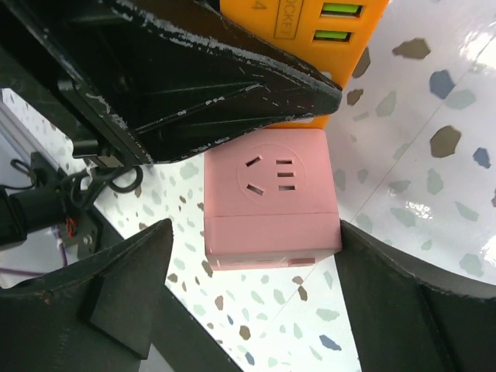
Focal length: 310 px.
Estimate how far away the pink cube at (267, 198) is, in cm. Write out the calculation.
Real size ≈ 5.8 cm
Edge pixels: (204, 201), (335, 195)
Size in the image = sqrt((335 - 204)^2 + (201 - 195)^2) = 131 px
Distance = focal length * real size / size in the image = 310 * 5.8 / 131 = 13.7 cm
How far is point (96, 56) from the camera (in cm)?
8.2
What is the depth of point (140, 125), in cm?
10.6
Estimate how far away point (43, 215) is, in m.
0.428
